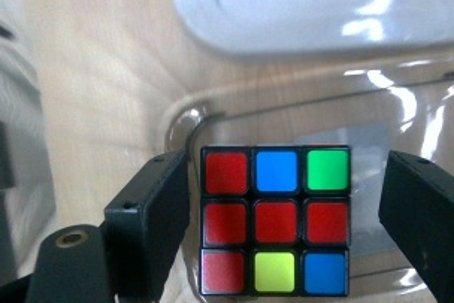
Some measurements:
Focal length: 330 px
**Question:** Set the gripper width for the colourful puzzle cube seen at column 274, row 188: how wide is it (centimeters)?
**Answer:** Around 4.8 cm.

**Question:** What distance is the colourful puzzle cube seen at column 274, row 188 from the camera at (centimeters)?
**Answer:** Around 10.8 cm.

